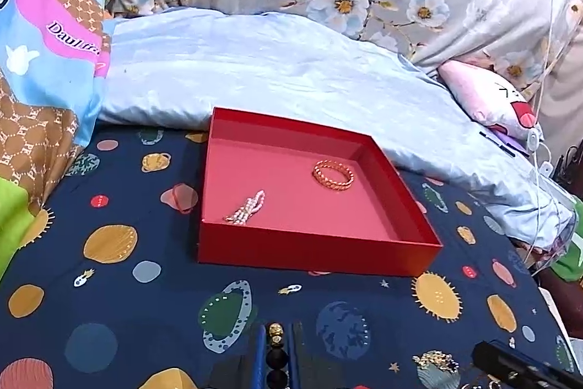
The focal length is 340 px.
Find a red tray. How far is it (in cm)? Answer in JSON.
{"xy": [419, 251], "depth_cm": 32.1}
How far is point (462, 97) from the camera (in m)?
1.002
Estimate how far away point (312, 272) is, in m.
0.321
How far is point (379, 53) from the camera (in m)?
1.078
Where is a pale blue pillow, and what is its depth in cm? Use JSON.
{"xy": [276, 62], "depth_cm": 71.3}
